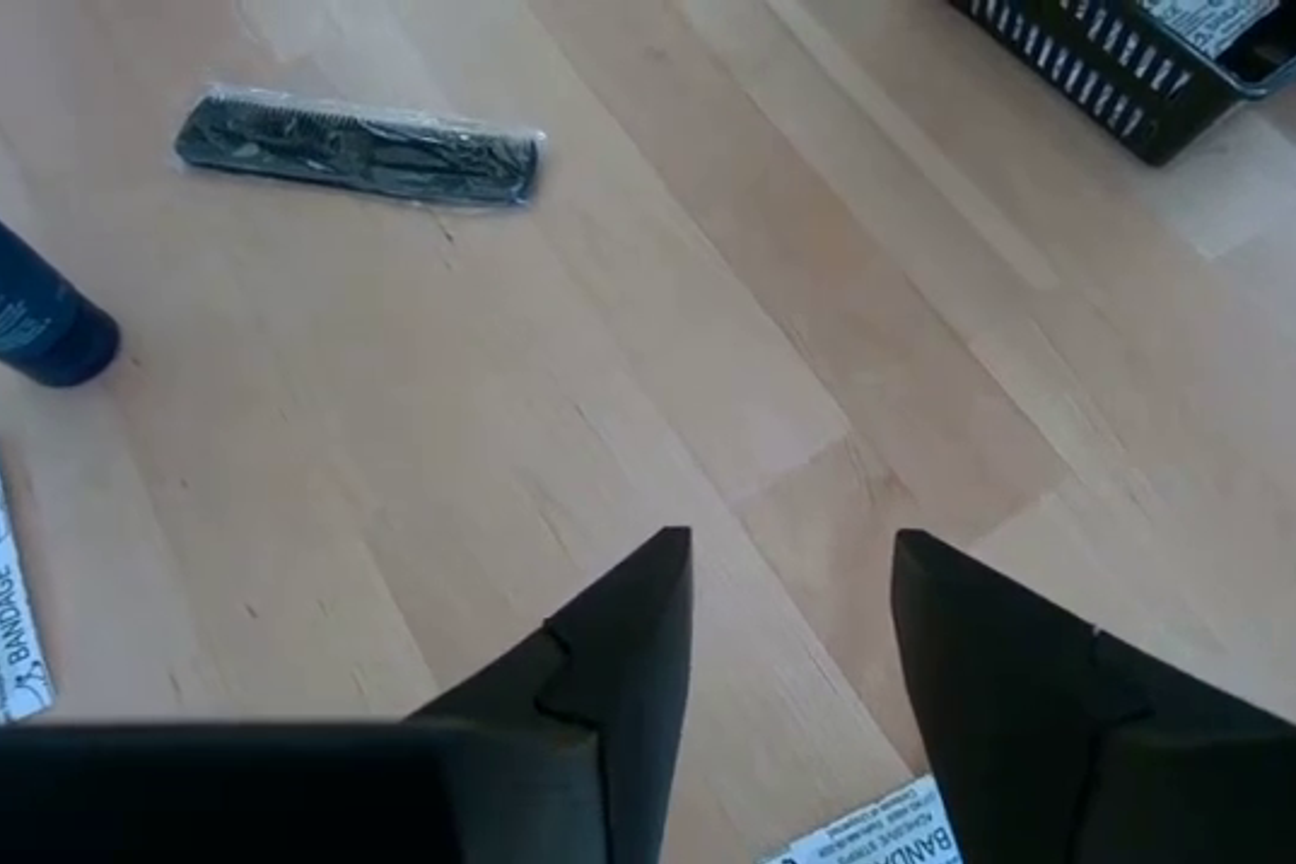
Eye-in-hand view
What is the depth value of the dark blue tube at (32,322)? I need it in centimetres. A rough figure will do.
22 cm

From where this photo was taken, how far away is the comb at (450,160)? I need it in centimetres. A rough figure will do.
28 cm

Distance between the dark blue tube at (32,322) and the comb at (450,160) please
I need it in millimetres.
130 mm

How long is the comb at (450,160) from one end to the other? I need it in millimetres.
127 mm

